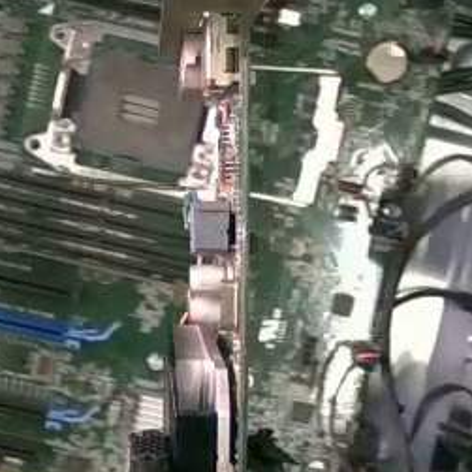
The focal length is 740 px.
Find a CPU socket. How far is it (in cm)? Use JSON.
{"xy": [121, 126], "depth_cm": 36.6}
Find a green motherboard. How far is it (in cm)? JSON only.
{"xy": [19, 198], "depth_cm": 36.6}
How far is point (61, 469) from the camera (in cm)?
37.3
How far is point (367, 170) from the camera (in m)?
0.373
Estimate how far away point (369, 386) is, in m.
0.379
